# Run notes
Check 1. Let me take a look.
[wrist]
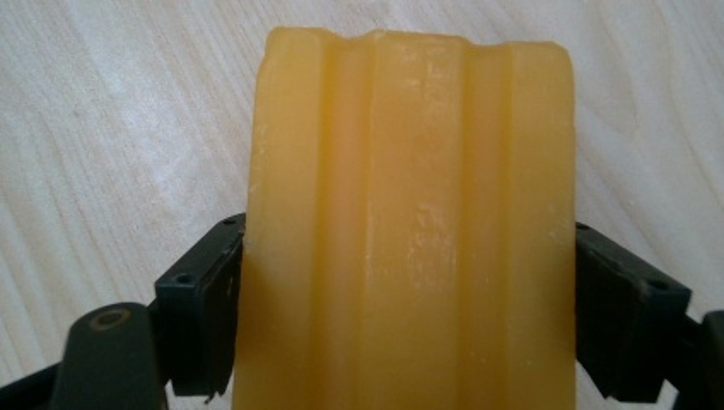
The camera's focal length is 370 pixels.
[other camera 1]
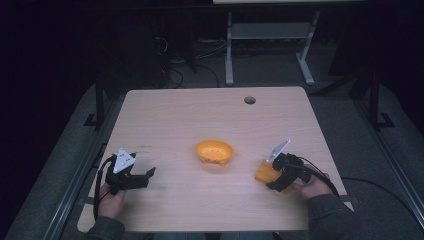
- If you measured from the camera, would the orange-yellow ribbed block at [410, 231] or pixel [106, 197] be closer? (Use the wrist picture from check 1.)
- The orange-yellow ribbed block at [410, 231].
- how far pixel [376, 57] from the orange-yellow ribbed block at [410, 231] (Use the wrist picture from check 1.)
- 1.4 inches.
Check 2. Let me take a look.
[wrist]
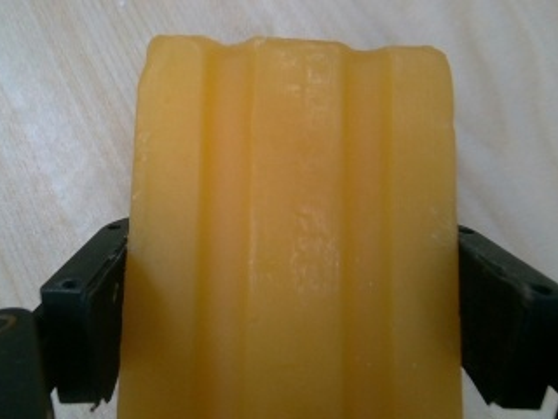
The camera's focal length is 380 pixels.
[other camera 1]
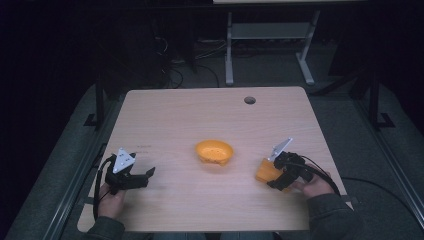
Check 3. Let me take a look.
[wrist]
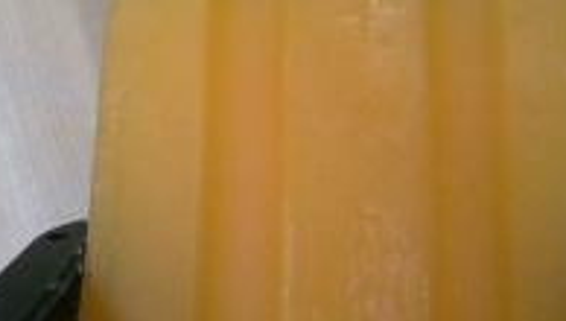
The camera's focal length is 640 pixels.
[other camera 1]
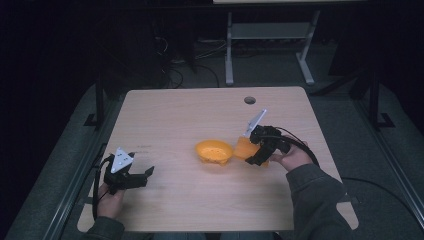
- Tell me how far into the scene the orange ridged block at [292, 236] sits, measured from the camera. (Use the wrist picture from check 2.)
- 3.0 inches.
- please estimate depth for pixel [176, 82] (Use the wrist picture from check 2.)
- 3.1 inches.
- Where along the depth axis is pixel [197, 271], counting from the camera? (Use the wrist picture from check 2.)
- 3.0 inches.
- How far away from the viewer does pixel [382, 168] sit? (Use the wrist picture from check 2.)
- 3.2 inches.
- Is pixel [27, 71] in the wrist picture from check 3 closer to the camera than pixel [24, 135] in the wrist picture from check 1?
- No.
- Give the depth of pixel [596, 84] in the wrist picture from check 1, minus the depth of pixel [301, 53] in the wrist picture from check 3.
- 1.3 inches.
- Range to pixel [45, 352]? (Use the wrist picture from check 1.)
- 4.1 inches.
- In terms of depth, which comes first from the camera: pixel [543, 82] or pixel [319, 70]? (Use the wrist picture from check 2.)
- Pixel [319, 70].
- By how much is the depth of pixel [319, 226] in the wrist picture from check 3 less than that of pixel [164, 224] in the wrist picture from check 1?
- 1.2 inches.
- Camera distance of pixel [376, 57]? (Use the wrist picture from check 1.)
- 3.0 inches.
